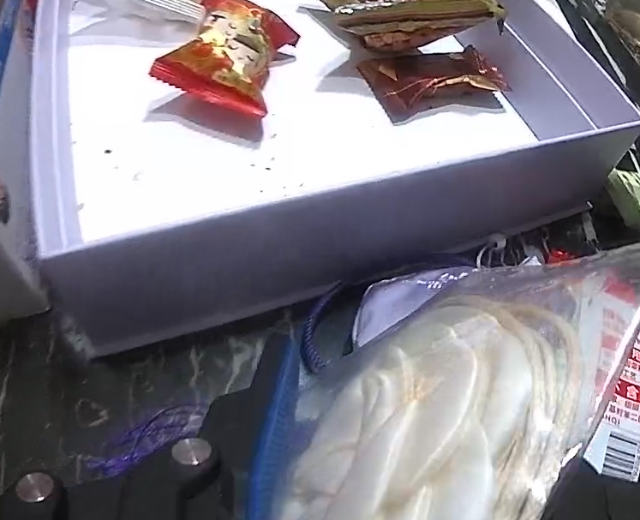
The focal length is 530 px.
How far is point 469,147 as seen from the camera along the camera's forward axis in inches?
9.09

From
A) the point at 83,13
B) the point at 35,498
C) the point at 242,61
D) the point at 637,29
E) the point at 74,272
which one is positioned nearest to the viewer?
the point at 35,498

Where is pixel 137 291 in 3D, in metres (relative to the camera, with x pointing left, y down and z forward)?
(0.051, 0.009, 0.141)

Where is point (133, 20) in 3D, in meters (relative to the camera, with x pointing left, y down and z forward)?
(0.101, -0.124, 0.246)

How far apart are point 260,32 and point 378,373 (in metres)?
0.172

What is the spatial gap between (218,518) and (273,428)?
0.022 metres

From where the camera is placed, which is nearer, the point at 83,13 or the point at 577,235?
the point at 577,235

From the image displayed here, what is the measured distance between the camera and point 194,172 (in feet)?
0.663

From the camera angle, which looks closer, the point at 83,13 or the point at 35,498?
the point at 35,498

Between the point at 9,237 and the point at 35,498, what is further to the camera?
the point at 9,237

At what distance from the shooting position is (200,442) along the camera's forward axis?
8.3 cm

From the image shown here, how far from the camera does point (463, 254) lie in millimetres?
200

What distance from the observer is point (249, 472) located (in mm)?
79

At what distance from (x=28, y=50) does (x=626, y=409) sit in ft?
0.870

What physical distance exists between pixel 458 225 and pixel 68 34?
8.49 inches

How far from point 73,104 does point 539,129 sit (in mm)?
222

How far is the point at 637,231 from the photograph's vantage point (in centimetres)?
22.4

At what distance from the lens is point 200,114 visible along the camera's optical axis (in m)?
0.219

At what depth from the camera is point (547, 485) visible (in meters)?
0.067

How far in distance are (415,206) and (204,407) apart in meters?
0.091

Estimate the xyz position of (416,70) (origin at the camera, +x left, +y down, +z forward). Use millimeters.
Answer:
(-46, -91, 240)

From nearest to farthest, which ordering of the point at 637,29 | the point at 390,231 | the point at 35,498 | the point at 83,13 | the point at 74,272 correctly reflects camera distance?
the point at 35,498 → the point at 74,272 → the point at 390,231 → the point at 83,13 → the point at 637,29

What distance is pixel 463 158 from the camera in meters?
0.149
